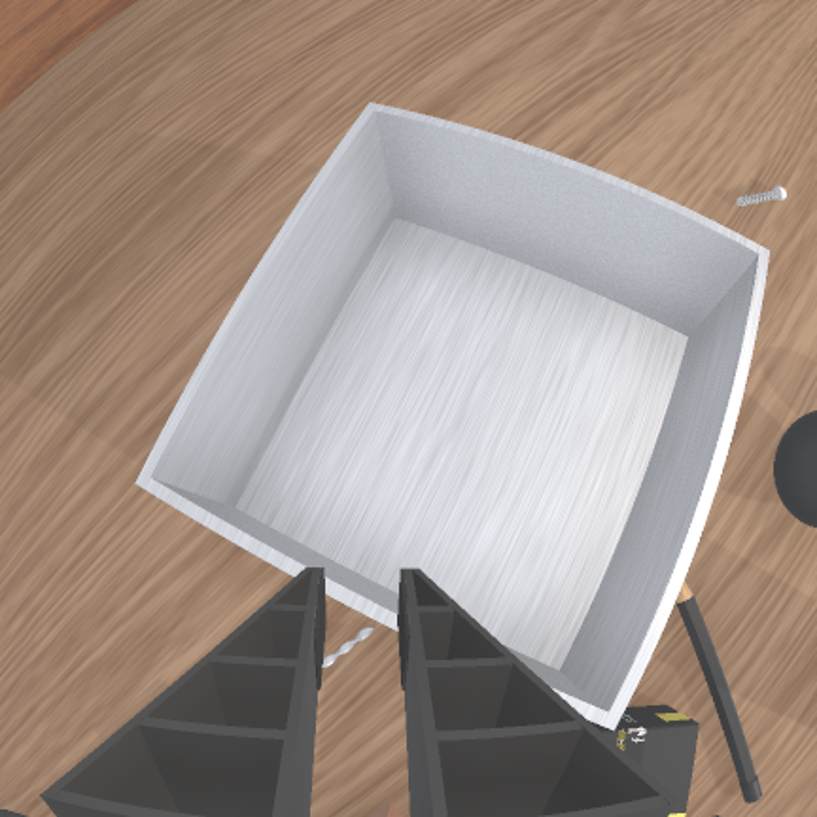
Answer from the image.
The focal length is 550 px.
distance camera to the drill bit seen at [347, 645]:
0.242 m
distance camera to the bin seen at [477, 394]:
0.258 m
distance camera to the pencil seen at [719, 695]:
0.201 m
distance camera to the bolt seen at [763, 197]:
0.252 m
